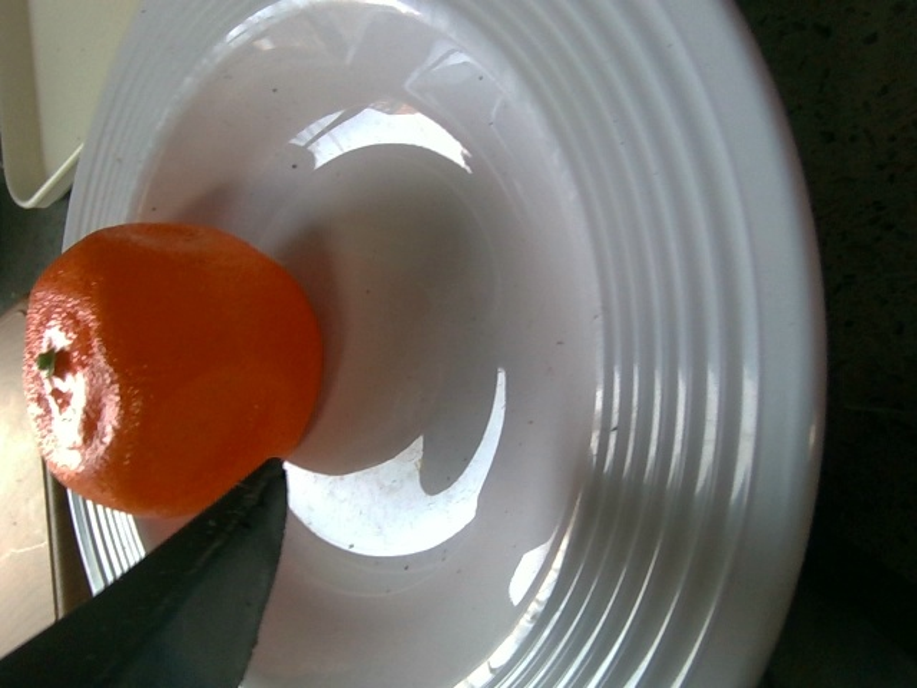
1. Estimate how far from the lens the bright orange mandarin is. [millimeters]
~115 mm
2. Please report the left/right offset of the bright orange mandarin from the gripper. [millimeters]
left: 66 mm
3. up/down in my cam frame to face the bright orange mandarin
up
